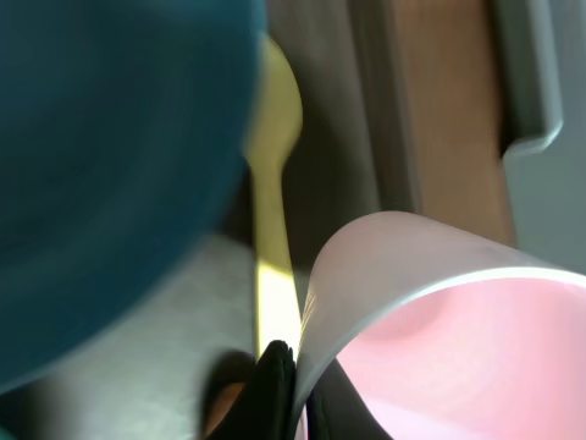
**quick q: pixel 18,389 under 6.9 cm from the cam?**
no

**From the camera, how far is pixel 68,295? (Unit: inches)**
around 4.7 in

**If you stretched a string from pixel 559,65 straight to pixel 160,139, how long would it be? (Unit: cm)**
around 19.1 cm

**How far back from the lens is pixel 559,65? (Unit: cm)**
around 19.2 cm

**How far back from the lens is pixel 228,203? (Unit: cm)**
around 16.8 cm

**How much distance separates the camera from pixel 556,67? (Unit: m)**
around 0.193 m

